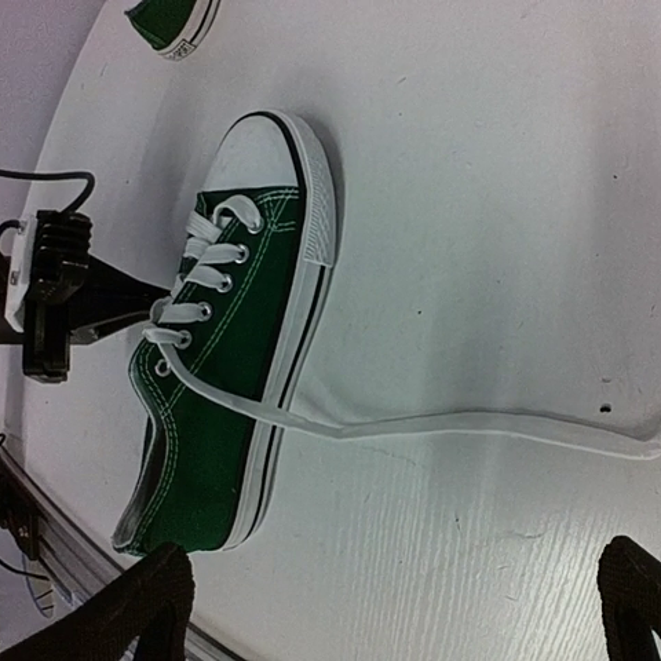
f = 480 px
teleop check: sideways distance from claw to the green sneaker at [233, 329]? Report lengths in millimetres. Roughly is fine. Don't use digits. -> left: eighty-four millimetres
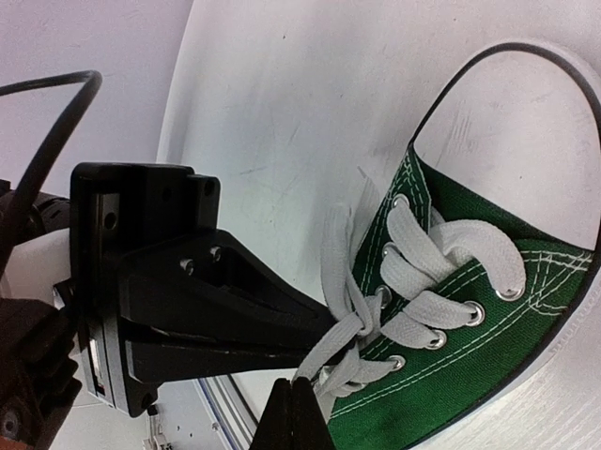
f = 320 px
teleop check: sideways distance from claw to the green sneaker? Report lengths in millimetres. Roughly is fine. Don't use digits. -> right: fifty-two millimetres
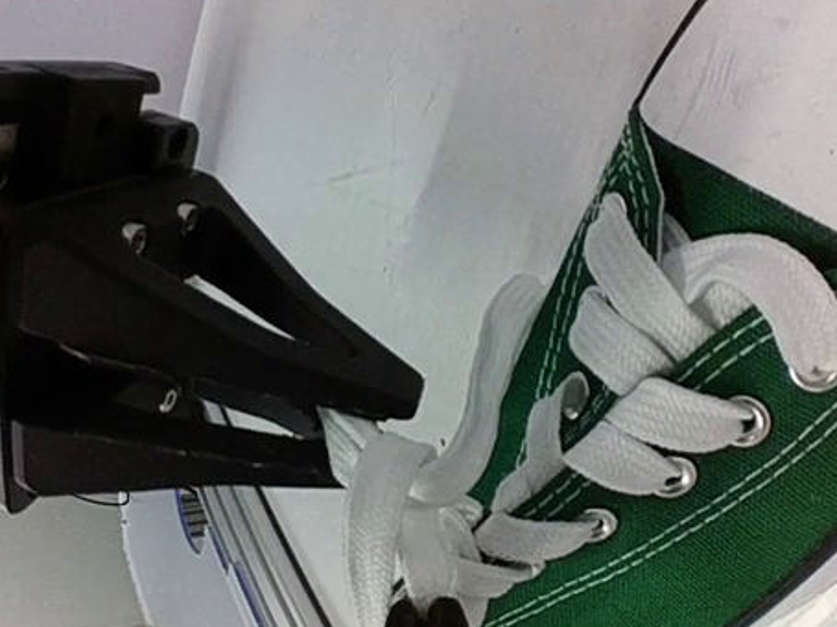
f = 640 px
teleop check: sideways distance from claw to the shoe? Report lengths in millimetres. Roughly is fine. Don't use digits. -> right: fifty-one millimetres
